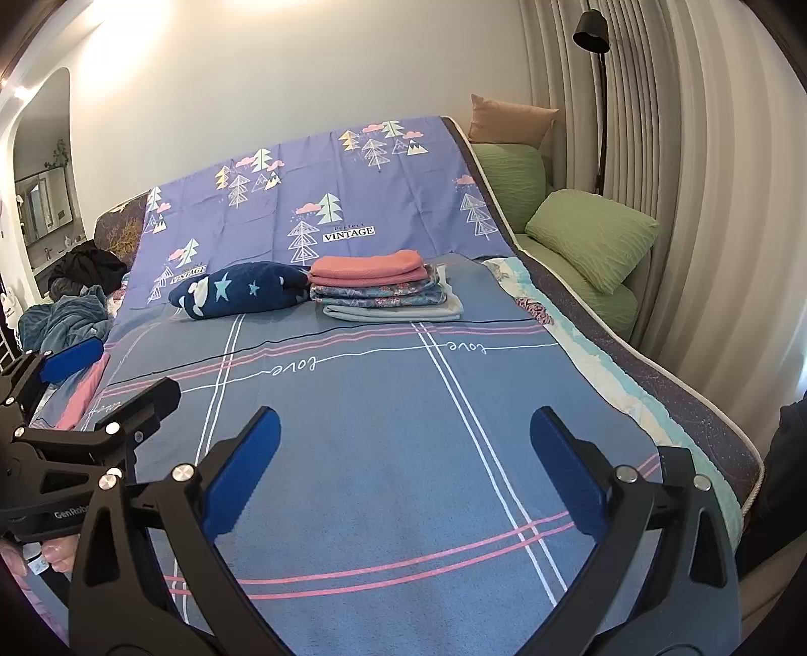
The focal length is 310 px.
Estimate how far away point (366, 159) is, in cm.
111.2
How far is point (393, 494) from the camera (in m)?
0.241
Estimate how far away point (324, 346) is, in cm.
43.5
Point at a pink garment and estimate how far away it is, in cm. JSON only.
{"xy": [373, 267], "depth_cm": 49.0}
